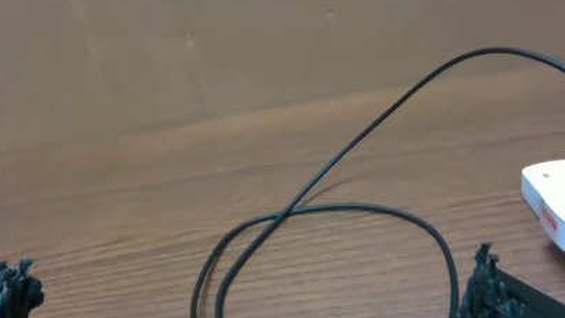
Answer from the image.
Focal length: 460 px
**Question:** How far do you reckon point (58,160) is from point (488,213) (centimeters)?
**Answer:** Approx. 55.7 centimeters.

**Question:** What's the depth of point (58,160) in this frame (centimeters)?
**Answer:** Approx. 63.9 centimeters.

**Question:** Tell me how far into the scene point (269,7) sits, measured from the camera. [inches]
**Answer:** Approx. 22.6 inches.

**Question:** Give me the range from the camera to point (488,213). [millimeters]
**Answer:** Approx. 374 millimeters.

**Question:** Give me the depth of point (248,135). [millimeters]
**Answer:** Approx. 579 millimeters.

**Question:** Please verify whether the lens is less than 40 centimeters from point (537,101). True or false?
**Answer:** False.

